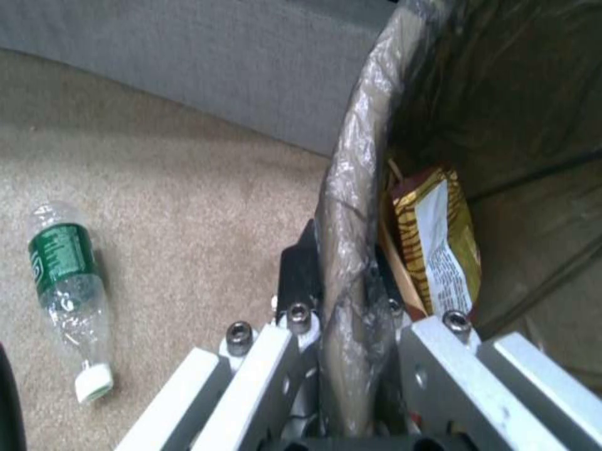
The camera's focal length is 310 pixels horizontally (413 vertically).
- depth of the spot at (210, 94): 19 in
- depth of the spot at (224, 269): 16 in
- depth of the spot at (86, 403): 13 in
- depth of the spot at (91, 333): 14 in
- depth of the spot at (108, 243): 16 in
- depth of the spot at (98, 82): 19 in
